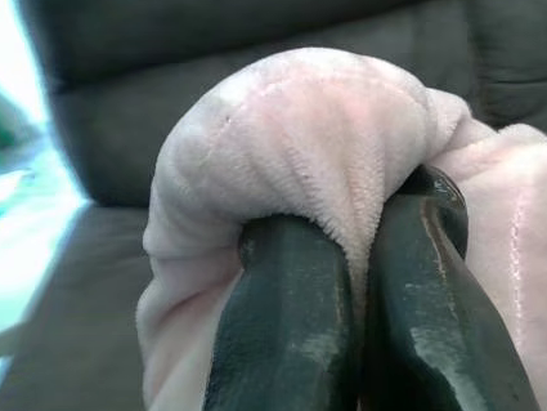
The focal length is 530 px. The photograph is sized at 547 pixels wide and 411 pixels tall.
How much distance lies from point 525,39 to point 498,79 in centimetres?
8.0

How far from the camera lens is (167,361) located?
0.418 feet

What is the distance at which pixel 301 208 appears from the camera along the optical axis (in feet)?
0.238

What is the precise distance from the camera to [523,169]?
0.354 ft

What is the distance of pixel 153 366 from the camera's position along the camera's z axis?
5.14 inches

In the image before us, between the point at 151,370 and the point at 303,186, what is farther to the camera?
the point at 151,370

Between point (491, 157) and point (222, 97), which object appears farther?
point (491, 157)

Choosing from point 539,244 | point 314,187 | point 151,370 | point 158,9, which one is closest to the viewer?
point 314,187

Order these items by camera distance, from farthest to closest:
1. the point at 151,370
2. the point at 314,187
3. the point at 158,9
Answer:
the point at 158,9 > the point at 151,370 > the point at 314,187

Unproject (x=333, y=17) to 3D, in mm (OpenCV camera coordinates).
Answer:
(97, -302, 813)

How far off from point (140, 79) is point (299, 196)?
808 mm

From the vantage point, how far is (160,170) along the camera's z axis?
9.3 centimetres

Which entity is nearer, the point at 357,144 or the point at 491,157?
the point at 357,144

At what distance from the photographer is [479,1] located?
836 mm

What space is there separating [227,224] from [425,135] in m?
0.039

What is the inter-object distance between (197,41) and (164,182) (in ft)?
2.555

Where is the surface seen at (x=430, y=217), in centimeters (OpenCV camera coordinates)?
(2.2, 0.2, 7.1)

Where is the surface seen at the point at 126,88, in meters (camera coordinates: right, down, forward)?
(-0.230, -0.185, 0.823)

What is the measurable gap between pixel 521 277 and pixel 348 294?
0.049m

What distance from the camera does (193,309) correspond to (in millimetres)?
124

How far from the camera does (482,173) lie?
0.110 metres

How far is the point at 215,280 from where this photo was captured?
11.4 centimetres
